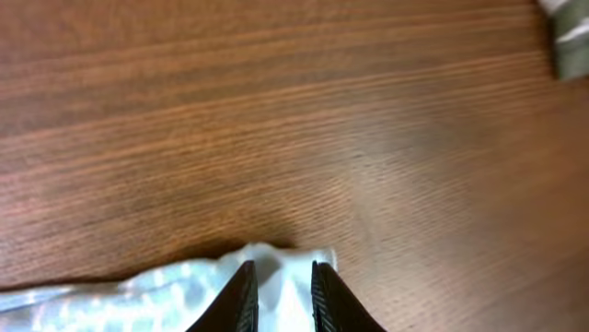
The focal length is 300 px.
**Which side, left or right, should the arm veer to avoid clipping the garment @ (158, 301)?**
Right.

**If the camera panned right, would the striped cloth @ (573, 65)'s distance from the centre of the view grow?**
No.

**If a marble started at the garment @ (158, 301) and rolled straight toward the right edge of the photo, would it cross the photo's centre line?**
Yes.

